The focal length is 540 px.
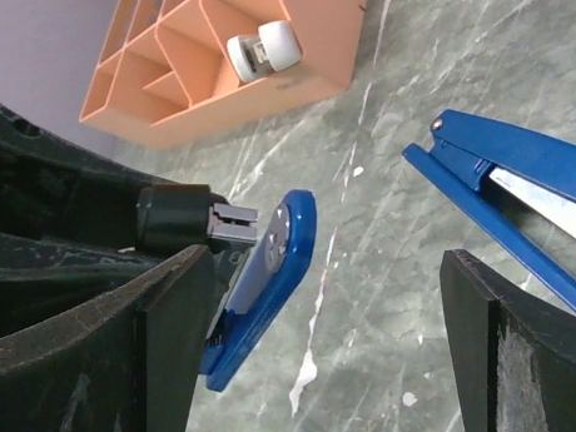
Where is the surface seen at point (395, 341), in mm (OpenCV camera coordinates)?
(55, 64, 276)

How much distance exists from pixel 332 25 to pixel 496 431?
1.046 ft

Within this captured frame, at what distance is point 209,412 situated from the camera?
0.395m

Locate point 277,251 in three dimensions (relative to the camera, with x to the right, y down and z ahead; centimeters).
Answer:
(-0.3, 1.3, 21.1)

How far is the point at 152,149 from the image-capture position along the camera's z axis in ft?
2.132

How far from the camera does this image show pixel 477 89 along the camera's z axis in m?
0.279

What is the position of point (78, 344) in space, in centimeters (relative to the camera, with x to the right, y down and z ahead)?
(-3.2, 2.0, 8.8)

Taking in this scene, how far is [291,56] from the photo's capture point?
334 millimetres

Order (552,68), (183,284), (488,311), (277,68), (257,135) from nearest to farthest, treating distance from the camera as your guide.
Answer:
(488,311) < (183,284) < (552,68) < (277,68) < (257,135)

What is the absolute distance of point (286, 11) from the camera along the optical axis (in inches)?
13.48

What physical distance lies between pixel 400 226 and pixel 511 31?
11.9 centimetres

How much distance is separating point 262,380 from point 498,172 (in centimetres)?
21.0

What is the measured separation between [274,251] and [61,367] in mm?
137

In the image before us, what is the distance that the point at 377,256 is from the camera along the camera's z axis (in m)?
0.304

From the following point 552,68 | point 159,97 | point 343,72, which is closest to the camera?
point 552,68

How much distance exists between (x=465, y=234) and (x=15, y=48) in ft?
2.190

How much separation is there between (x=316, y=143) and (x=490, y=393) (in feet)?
0.988

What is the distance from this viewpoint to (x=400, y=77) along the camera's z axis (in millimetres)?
333

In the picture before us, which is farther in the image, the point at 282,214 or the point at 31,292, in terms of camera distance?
the point at 282,214

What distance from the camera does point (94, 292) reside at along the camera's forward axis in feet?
0.619

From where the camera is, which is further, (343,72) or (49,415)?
(343,72)

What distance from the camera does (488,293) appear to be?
0.335 feet

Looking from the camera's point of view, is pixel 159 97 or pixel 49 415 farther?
pixel 159 97
